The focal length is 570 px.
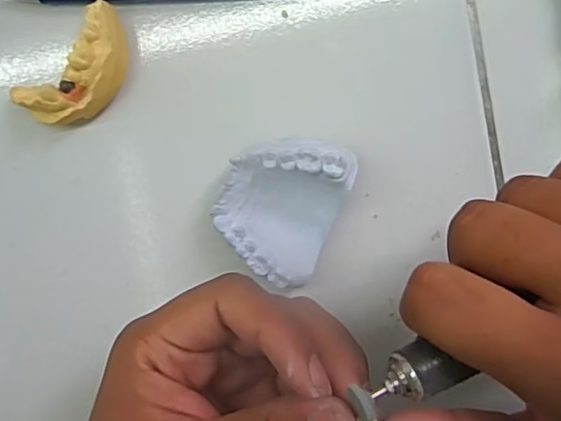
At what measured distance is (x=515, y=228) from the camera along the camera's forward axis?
161 millimetres

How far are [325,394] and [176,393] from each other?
0.174 feet

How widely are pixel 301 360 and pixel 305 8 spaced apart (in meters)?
0.150

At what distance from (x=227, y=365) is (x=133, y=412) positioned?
0.117ft

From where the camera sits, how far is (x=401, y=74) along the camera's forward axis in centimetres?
24.6

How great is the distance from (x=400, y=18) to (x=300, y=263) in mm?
113

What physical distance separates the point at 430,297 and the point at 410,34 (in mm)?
132

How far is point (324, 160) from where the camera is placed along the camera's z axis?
22.9 cm

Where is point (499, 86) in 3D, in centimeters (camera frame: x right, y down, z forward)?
(9.4, -5.3, 24.1)

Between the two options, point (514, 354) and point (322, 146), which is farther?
point (322, 146)

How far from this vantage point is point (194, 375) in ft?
0.640

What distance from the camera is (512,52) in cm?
23.8

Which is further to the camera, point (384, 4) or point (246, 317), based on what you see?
point (384, 4)

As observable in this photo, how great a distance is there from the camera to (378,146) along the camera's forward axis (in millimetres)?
251

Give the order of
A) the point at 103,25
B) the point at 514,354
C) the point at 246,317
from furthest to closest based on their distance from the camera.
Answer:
the point at 103,25 → the point at 246,317 → the point at 514,354

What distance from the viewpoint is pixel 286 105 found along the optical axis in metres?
0.253

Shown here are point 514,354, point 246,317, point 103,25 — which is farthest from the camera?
point 103,25

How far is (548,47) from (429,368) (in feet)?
0.497

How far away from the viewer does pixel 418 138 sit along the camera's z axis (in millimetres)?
249

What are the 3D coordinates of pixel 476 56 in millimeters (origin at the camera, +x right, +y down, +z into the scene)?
(84, -65, 240)

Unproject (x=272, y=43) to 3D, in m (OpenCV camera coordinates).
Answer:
(-0.003, -0.073, 0.247)

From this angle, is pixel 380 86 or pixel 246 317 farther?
pixel 380 86

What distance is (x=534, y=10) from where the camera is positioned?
0.764 feet
